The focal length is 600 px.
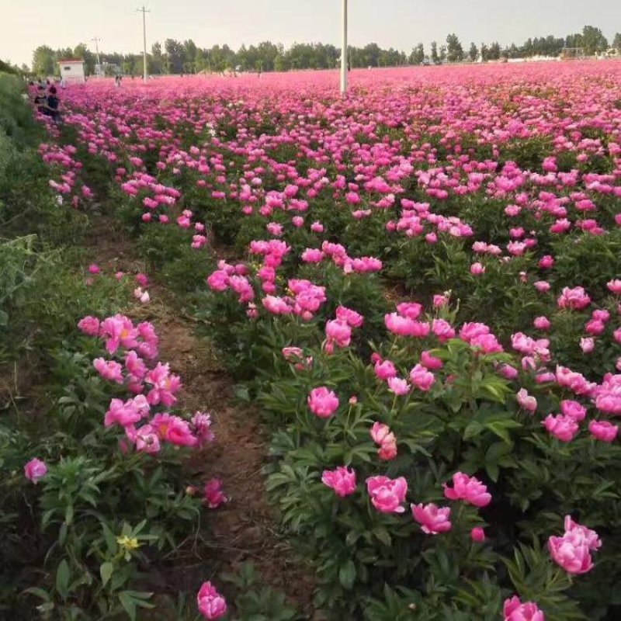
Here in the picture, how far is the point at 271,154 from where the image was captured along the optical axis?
308 inches

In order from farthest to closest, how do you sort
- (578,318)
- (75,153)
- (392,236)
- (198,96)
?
1. (198,96)
2. (75,153)
3. (392,236)
4. (578,318)

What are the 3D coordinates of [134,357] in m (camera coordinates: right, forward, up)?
(-0.68, 2.31, -0.18)

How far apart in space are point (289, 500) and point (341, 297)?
5.16 feet

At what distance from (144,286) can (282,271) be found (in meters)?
1.07

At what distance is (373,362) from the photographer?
2588 millimetres

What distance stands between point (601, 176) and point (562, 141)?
6.89ft

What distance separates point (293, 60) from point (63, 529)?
7407 cm

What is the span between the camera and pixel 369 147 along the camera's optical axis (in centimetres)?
779

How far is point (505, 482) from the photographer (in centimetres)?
235

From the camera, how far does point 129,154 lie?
305 inches

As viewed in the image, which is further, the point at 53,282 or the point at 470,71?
the point at 470,71

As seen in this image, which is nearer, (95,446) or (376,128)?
(95,446)

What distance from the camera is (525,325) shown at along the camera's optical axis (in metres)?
3.83

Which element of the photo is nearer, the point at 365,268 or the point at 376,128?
the point at 365,268

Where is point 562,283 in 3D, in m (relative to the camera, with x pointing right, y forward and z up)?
(1.83, 4.33, 0.19)

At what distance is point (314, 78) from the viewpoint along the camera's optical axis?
72.5 ft

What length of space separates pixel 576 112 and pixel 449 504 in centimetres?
830

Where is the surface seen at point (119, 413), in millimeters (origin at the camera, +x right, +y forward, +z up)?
(-645, 2021, -348)

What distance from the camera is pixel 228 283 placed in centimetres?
322

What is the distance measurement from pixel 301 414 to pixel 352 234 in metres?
2.96

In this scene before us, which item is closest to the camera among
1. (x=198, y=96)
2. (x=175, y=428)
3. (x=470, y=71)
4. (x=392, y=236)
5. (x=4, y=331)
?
(x=175, y=428)

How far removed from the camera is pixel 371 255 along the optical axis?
194 inches
